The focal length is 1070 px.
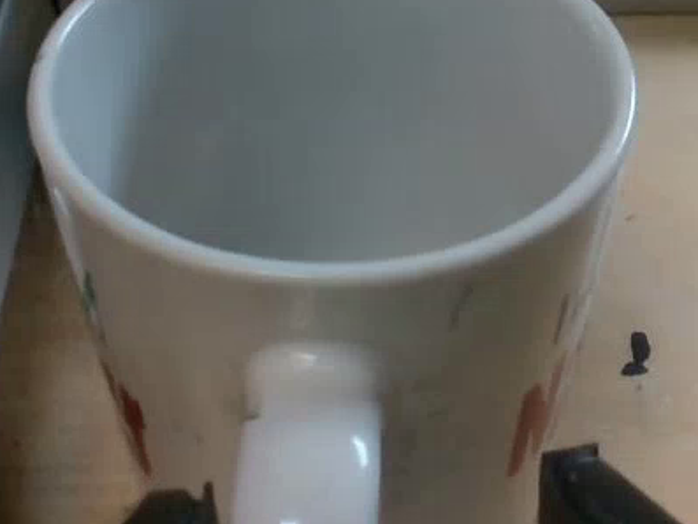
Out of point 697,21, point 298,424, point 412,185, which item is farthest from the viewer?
point 697,21

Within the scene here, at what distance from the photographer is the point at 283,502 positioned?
115 mm

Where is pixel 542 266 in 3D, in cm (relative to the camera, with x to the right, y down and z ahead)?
(2.4, 0.1, 13.4)

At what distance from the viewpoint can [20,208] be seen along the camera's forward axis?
23.1 cm

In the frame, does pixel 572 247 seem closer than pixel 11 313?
Yes

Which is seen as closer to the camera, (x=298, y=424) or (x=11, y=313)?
(x=298, y=424)

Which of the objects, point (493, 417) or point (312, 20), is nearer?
point (493, 417)

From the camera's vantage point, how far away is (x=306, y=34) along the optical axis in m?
0.185

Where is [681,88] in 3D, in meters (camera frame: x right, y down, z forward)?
(0.093, -0.048, 0.304)

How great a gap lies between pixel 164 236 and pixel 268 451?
0.091ft

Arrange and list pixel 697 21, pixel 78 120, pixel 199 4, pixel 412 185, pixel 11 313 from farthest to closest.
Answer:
1. pixel 697 21
2. pixel 11 313
3. pixel 412 185
4. pixel 199 4
5. pixel 78 120

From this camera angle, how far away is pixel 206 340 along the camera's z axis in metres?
0.132

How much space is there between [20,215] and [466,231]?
3.84 inches

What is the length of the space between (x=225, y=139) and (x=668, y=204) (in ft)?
0.421

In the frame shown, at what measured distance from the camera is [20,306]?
0.245 m

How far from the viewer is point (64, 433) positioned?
0.220 metres

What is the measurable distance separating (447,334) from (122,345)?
0.046 m

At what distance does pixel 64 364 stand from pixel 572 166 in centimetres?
12.5

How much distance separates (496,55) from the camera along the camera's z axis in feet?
0.574

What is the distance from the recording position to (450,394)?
0.142m

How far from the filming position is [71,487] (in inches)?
8.32

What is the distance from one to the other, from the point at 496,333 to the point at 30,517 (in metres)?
0.113

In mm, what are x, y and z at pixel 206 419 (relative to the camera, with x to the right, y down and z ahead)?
(-19, 21, 144)
